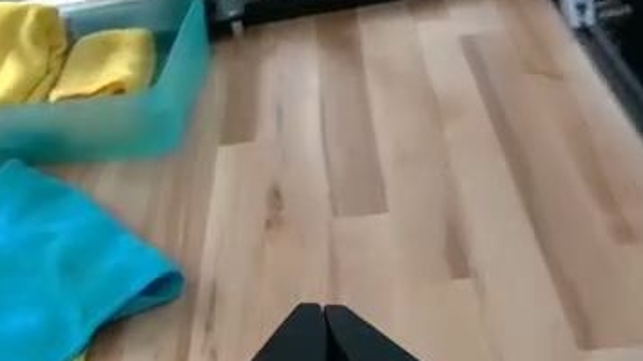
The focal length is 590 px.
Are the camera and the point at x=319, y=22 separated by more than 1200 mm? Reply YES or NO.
NO
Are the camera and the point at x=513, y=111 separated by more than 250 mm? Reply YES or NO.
YES
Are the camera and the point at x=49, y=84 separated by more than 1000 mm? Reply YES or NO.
NO
